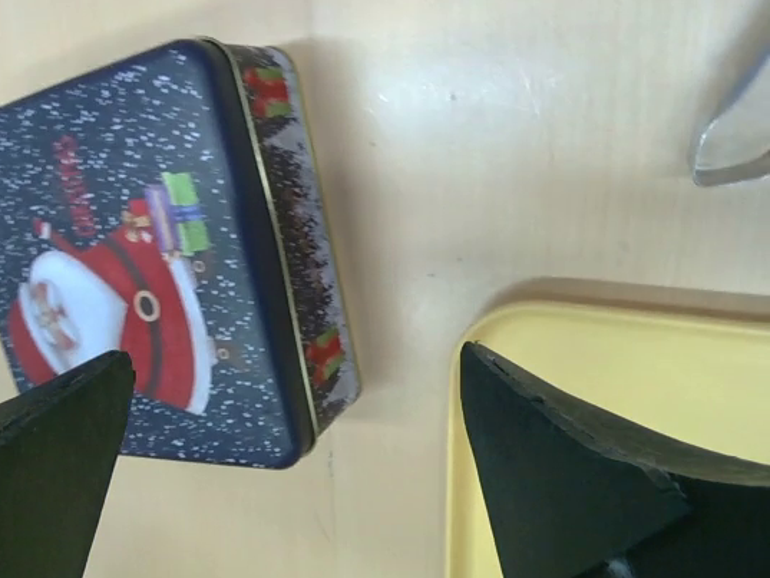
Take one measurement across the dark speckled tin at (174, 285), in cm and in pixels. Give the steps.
Physical size ~ 16.3 cm
Edges: (102, 69), (233, 462)
Apparent size = sqrt((233 - 102)**2 + (462 - 69)**2) = 414 px
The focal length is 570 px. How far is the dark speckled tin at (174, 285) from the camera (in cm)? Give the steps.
Depth = focal length * physical size / apparent size = 570 * 16.3 / 414 = 22.4 cm
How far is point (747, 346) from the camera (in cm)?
18.4
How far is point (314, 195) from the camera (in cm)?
23.6
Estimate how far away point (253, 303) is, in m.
0.209
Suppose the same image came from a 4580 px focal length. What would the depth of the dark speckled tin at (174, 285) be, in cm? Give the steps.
Depth = focal length * physical size / apparent size = 4580 * 16.3 / 414 = 180.3 cm
